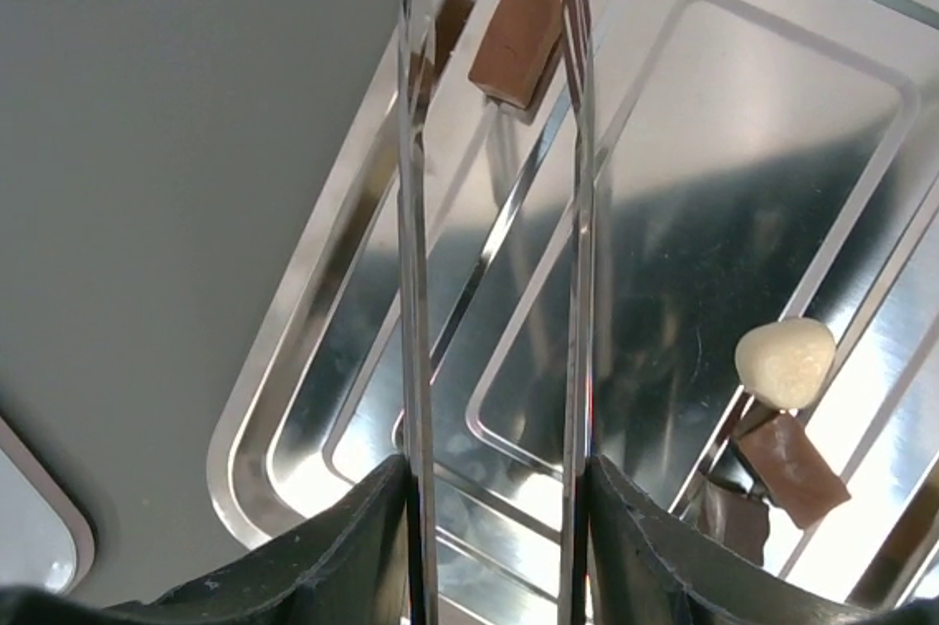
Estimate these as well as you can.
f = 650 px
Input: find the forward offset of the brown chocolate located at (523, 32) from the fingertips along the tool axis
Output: 15.7 centimeters.
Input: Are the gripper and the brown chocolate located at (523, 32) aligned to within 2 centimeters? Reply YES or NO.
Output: NO.
